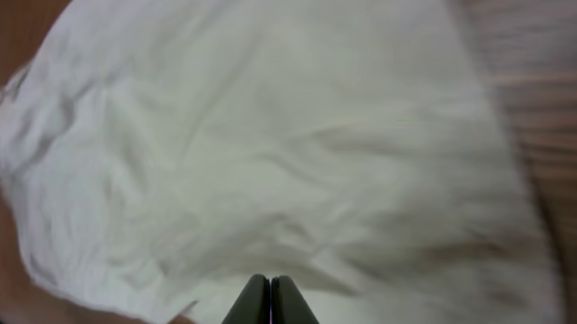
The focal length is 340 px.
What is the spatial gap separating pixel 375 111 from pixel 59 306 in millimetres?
548

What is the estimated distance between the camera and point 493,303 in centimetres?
16.2

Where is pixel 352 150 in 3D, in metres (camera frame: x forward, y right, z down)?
(0.188, 0.035, -0.006)

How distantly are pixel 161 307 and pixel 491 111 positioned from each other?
0.319m

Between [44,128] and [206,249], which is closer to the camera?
[206,249]

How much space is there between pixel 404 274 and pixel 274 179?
0.310 ft

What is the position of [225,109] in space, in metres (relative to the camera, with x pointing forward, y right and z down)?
(0.234, -0.044, -0.036)

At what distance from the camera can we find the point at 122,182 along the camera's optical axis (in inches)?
12.71

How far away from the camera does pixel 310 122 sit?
20.0 cm

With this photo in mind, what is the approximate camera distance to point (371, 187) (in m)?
0.186

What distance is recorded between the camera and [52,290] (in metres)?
0.483

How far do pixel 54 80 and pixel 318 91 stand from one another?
0.335 metres

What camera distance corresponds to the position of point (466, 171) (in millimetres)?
160

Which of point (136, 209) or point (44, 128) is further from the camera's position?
point (44, 128)

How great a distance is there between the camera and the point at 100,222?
36.1 centimetres

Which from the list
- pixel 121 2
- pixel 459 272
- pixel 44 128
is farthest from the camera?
pixel 44 128

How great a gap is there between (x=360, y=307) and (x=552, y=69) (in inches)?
5.96

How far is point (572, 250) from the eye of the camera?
0.143 m

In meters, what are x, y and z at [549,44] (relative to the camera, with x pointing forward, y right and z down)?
(0.137, 0.101, -0.046)

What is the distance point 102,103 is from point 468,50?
0.310 m

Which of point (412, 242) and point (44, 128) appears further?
point (44, 128)

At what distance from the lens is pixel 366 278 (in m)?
0.196

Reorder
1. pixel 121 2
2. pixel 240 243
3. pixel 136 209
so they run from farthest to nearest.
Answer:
pixel 136 209, pixel 121 2, pixel 240 243
